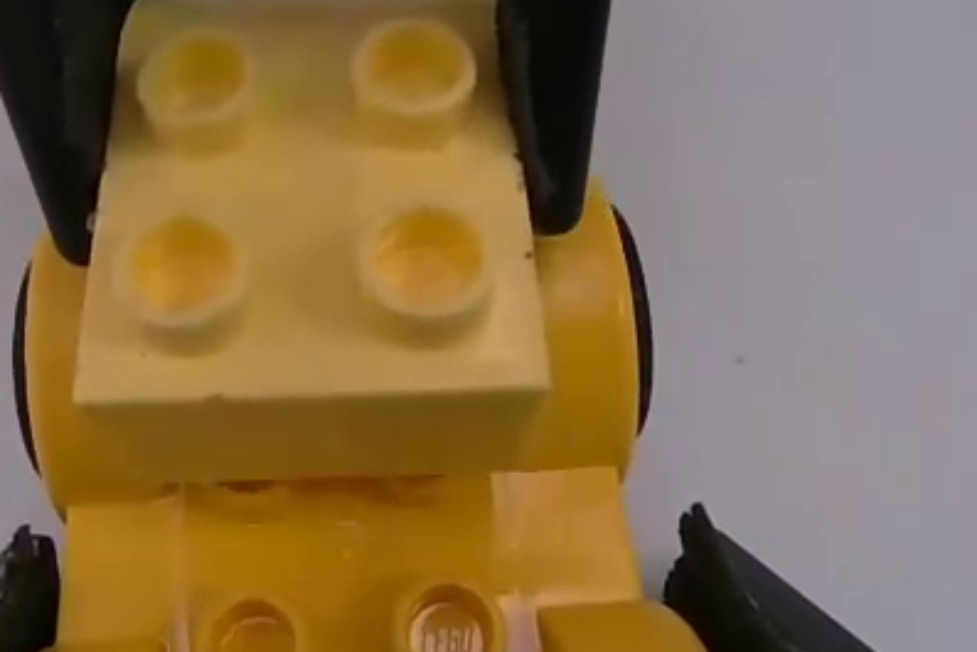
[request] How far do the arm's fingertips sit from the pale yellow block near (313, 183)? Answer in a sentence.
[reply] The distance from the fingertips to the pale yellow block near (313, 183) is 4.4 cm.
